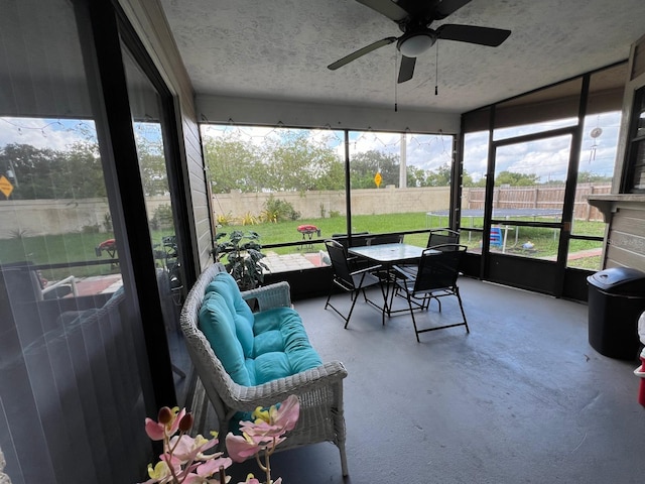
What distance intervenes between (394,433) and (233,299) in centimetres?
135

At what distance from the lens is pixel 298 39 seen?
7.02ft

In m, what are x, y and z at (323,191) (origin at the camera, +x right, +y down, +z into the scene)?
(0.01, -0.74, 3.85)

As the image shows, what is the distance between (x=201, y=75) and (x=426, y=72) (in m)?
2.31

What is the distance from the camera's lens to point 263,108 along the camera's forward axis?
11.0 feet

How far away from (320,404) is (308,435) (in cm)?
16

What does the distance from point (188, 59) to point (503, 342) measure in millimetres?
3873

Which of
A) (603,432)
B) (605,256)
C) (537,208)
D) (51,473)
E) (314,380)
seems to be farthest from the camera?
(537,208)

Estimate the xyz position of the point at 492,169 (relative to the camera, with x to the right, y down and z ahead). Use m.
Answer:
(2.51, -1.06, 3.91)

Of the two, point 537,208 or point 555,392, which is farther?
point 537,208

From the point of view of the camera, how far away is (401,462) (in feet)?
4.69

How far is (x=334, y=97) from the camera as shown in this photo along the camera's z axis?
3398 mm

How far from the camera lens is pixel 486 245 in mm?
4094

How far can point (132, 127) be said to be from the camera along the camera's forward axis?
113 centimetres

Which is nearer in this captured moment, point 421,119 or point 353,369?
point 353,369

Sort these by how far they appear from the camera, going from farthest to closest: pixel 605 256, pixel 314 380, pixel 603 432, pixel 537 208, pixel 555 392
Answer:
pixel 537 208 → pixel 605 256 → pixel 555 392 → pixel 603 432 → pixel 314 380

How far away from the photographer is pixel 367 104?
3693 mm

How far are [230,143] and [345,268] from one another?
2.15 m

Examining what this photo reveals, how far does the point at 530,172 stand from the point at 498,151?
1.73 feet

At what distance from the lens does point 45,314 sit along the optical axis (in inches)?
26.7

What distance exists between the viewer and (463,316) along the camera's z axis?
2779mm

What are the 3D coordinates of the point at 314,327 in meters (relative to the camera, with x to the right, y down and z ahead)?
(-0.08, 0.95, 2.95)

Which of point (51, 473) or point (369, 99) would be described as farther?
point (369, 99)
